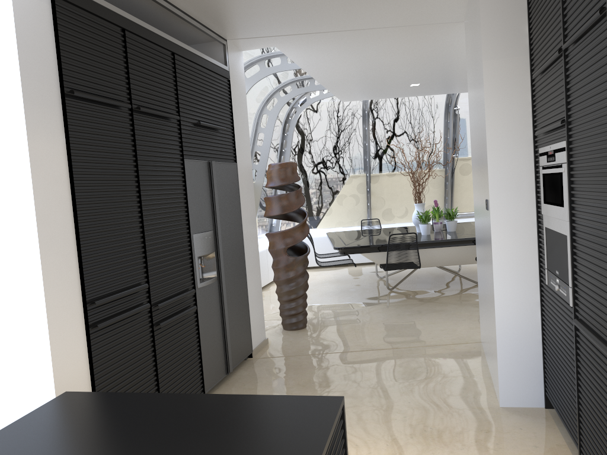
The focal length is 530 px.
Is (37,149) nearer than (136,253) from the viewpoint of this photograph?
Yes

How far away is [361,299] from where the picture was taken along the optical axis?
705 centimetres

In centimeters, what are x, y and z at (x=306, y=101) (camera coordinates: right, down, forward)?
(5, -228, 947)

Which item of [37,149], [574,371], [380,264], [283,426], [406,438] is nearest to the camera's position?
[283,426]

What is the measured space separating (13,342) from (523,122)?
3.09 metres

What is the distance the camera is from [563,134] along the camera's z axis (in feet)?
8.46

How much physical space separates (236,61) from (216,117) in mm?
848

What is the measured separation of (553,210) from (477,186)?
147 cm

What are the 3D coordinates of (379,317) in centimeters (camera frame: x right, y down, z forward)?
(86, 103, 600)

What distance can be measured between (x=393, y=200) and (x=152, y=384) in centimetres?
775

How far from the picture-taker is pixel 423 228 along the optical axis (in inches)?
292

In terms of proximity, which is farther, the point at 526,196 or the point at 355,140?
the point at 355,140

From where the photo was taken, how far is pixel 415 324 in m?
5.61

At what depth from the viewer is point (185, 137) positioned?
12.6ft

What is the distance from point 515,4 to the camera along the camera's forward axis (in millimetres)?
3228

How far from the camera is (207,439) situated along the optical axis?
1423mm

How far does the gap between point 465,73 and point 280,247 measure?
3569 mm

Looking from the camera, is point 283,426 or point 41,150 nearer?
point 283,426

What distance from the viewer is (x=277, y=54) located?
6.57 m

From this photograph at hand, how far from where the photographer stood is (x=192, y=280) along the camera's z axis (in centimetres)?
382

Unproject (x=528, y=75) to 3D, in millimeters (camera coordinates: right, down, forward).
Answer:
(1389, -939, 3247)

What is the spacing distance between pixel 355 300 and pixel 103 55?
4.89 metres

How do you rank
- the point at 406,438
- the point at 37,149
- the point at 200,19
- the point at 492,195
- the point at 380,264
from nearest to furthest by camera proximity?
1. the point at 37,149
2. the point at 406,438
3. the point at 492,195
4. the point at 200,19
5. the point at 380,264
